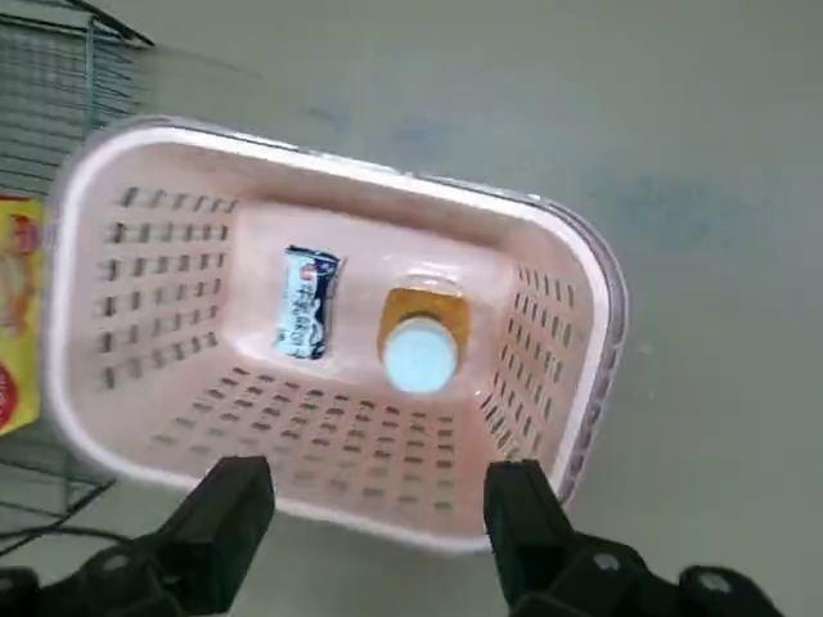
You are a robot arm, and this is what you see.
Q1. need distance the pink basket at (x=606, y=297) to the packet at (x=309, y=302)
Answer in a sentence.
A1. The distance of the pink basket at (x=606, y=297) from the packet at (x=309, y=302) is about 23.8 centimeters.

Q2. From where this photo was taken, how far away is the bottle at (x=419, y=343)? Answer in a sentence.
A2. The depth of the bottle at (x=419, y=343) is 26.1 centimeters.

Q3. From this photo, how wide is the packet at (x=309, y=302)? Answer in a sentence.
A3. The packet at (x=309, y=302) measures 4.0 centimeters across.

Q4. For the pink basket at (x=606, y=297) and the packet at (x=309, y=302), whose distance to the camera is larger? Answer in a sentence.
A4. Given the pink basket at (x=606, y=297) and the packet at (x=309, y=302), the farther one from the lens is the packet.

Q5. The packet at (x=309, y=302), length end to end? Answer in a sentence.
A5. End to end, the packet at (x=309, y=302) spans about 9.0 centimeters.

